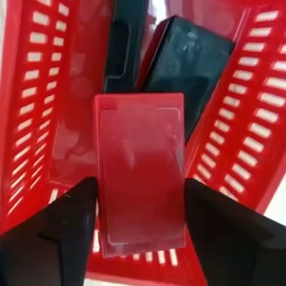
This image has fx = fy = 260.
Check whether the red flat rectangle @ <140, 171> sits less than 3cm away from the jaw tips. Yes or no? yes
